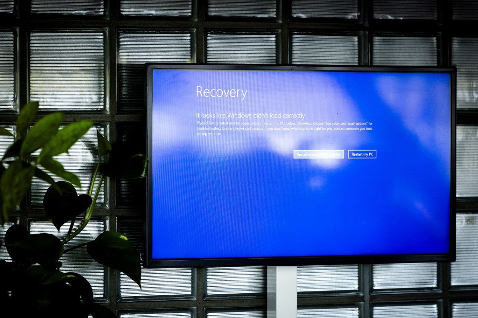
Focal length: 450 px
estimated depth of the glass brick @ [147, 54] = 118.6 cm
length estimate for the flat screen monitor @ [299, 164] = 74.9 cm
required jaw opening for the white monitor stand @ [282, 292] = 7.4 cm
